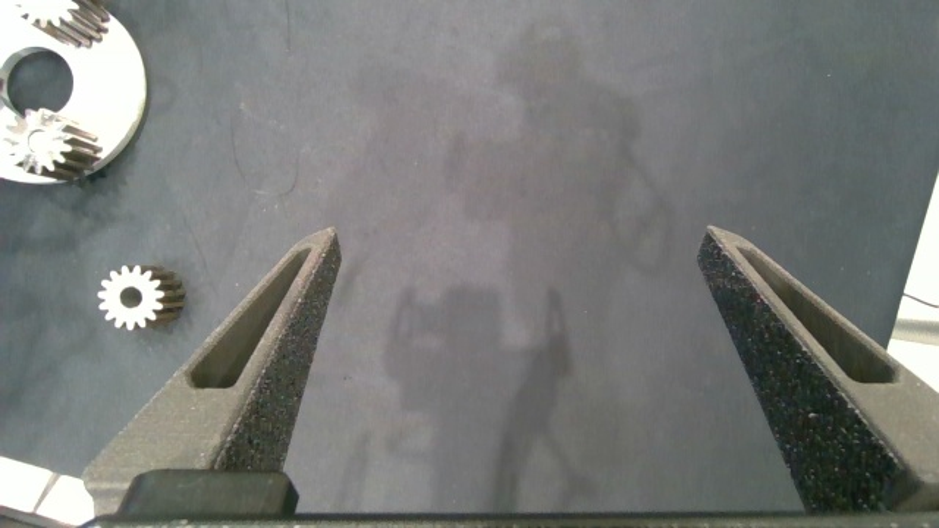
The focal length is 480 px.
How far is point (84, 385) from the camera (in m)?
0.330
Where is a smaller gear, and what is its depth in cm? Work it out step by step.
Pixel: (141, 295)
Endpoints: (141, 266), (141, 327)
Apparent size = 327 − 266 = 61 px
Actual size ≈ 4.0 cm
Depth = focal length × actual size ÷ apparent size = 480 × 4.0 ÷ 61 = 31.5 cm
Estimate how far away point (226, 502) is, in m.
0.061
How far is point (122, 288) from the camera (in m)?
0.309
